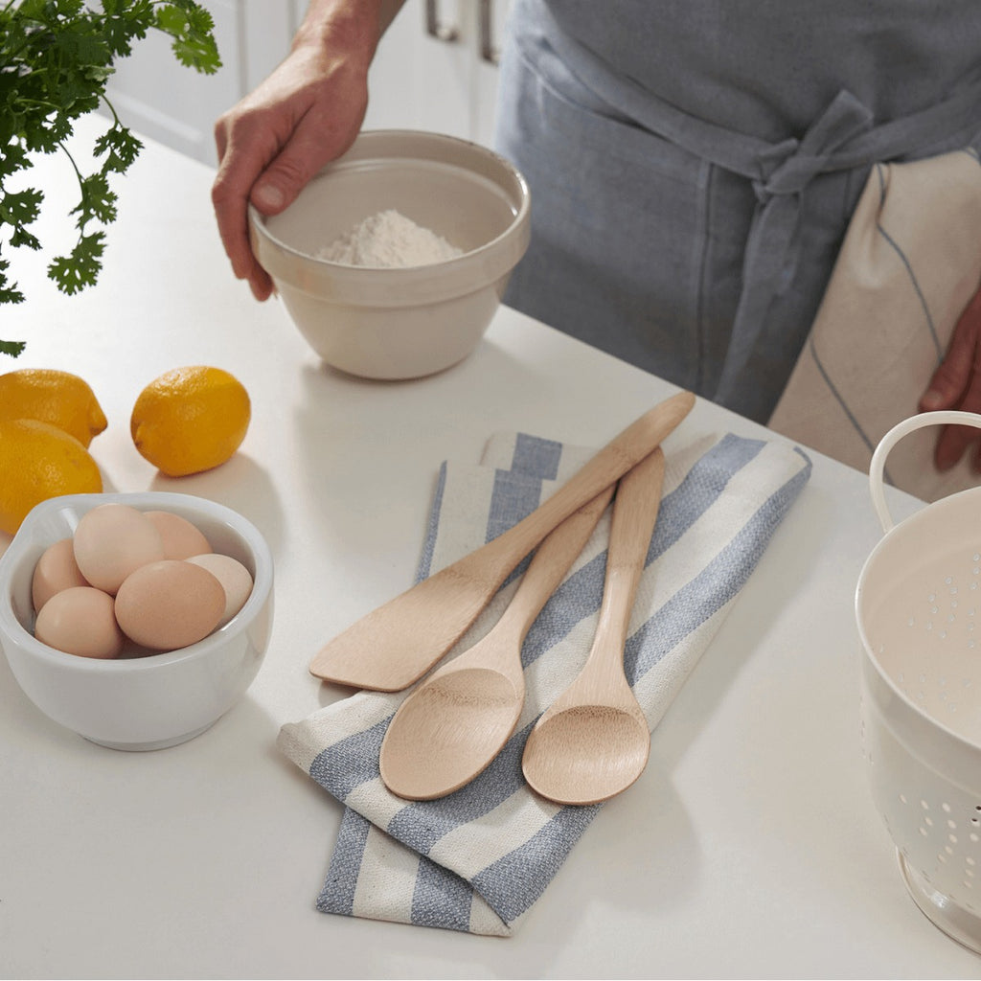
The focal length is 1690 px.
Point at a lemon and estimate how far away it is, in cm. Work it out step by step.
Location: (191, 419)
Edges: (136, 445), (247, 393)
Size in the image = sqrt((247 - 136)^2 + (445 - 393)^2) = 123 px
True size ≈ 8.0 cm
Depth = focal length * true size / size in the image = 1690 * 8.0 / 123 = 109.9 cm
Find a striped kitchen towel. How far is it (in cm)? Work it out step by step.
Location: (663, 645)
Edges: (350, 911), (730, 437)
Size in the image = sqrt((730 - 350)^2 + (911 - 437)^2) = 608 px
True size ≈ 35.7 cm
Depth = focal length * true size / size in the image = 1690 * 35.7 / 608 = 99.2 cm
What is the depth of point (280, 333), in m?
1.285
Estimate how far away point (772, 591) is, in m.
1.069
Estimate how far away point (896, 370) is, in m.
1.462
